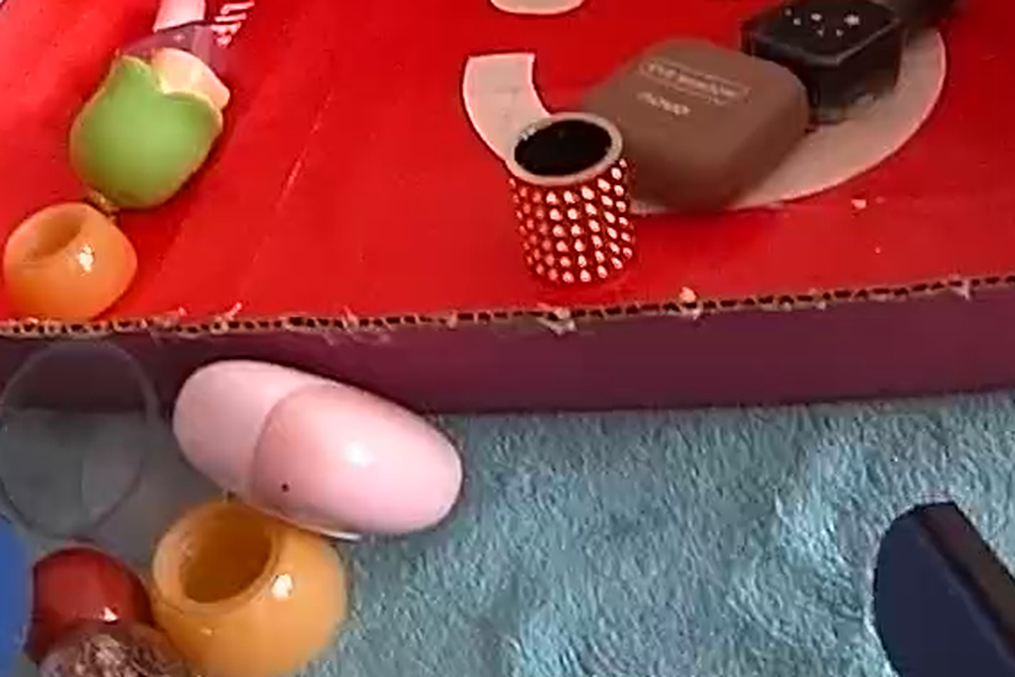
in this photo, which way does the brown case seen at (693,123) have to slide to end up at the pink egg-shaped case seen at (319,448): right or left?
left

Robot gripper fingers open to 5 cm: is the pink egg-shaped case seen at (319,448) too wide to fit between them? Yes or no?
no

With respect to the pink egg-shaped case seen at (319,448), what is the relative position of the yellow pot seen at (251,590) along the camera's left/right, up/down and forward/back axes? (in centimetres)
left by 1.3, then down by 2.7, then forward by 0.6

